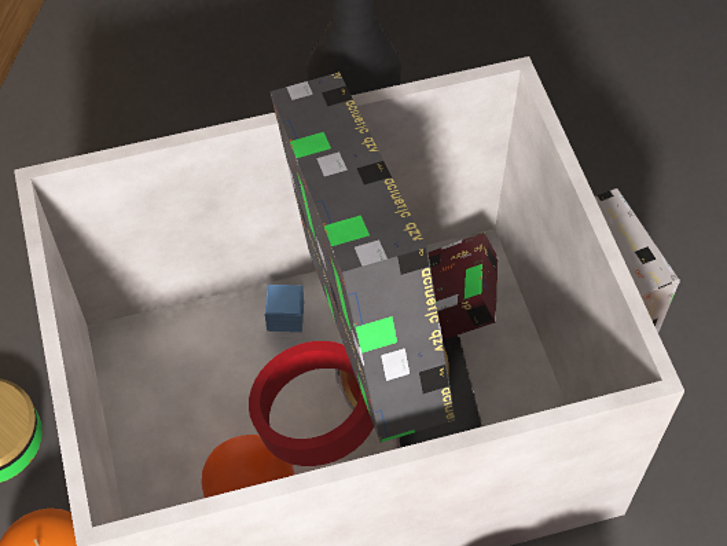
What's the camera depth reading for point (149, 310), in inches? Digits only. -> 43.3
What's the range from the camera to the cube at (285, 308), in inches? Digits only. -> 41.9
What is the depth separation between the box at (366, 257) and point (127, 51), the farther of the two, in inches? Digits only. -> 20.1
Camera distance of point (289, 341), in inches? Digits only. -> 42.6
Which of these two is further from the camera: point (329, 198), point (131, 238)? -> point (131, 238)
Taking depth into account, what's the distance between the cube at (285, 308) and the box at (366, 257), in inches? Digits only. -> 12.6
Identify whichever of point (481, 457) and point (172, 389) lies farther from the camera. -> point (172, 389)
